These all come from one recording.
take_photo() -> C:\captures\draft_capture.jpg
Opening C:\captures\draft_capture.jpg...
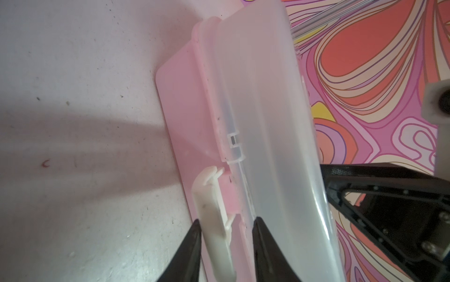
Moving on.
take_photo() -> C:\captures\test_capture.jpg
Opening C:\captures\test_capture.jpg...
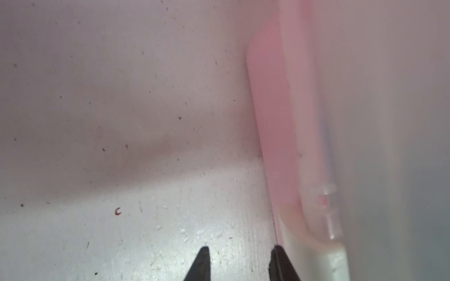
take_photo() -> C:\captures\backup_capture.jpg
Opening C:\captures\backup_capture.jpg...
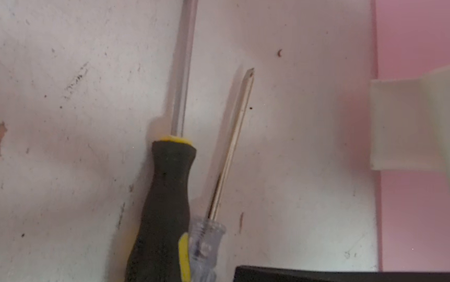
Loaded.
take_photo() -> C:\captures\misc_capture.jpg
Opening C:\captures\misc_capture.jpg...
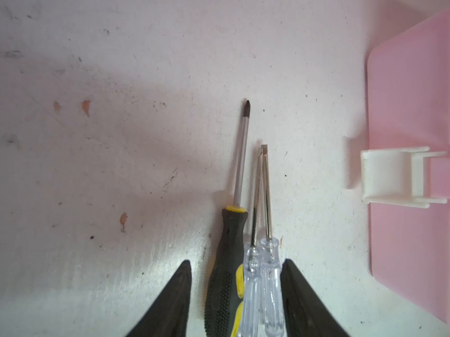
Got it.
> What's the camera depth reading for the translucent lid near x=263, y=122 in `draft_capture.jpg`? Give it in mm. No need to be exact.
about 114 millimetres
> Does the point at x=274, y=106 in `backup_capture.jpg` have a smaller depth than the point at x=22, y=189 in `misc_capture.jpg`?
no
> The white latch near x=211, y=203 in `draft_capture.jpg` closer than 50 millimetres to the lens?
no
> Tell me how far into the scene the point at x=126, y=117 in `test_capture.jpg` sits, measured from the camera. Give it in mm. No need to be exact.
about 144 millimetres
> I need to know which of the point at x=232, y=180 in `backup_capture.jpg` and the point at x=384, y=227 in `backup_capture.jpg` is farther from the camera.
the point at x=384, y=227 in `backup_capture.jpg`
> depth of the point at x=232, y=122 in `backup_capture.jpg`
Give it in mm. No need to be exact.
about 183 millimetres
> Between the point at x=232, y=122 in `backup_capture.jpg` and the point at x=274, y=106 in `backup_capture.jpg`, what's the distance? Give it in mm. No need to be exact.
about 31 millimetres
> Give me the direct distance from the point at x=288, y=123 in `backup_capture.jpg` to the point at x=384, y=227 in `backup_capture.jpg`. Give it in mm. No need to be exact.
about 109 millimetres
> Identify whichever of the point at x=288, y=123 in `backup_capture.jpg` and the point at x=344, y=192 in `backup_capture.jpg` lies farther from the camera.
the point at x=344, y=192 in `backup_capture.jpg`
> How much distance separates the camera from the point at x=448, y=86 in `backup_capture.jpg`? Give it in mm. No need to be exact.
about 91 millimetres
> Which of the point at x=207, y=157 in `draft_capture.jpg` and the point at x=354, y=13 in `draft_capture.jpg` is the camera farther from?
the point at x=354, y=13 in `draft_capture.jpg`
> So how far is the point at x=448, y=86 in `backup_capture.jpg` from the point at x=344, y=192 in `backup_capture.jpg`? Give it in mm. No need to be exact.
about 164 millimetres
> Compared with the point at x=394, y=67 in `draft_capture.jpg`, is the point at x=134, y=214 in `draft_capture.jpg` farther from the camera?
no
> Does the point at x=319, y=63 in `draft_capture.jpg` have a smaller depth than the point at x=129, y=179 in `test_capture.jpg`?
no
